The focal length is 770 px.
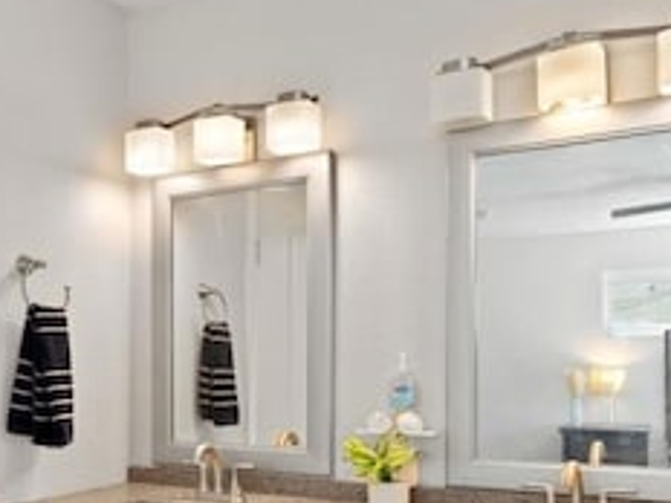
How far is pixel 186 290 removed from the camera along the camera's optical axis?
243cm

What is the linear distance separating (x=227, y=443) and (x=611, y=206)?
49.2 inches

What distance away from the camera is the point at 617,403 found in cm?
184

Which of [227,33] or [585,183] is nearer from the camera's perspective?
[585,183]

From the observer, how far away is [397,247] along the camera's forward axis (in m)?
2.15

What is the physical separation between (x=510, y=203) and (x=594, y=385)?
502 mm

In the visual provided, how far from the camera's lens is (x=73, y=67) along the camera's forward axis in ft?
7.91

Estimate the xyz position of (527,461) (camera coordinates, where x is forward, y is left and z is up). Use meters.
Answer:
(1.91, -0.48, -0.54)

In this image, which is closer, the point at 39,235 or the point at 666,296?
the point at 666,296

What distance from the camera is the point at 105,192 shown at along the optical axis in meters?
2.46

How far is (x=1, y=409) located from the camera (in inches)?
79.0

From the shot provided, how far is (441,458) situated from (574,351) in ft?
1.42

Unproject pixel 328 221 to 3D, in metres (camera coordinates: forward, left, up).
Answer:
(2.24, 0.03, 0.07)

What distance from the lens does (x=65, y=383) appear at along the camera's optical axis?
81.0 inches

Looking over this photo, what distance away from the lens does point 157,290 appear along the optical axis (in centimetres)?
245

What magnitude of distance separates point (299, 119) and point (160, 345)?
0.82 metres

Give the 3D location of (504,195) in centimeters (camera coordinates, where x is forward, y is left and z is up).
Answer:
(204, -42, 12)

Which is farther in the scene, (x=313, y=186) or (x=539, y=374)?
(x=313, y=186)

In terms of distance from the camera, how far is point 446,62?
2.16 m

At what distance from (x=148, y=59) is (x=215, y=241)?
652 mm

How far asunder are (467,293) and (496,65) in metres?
0.57
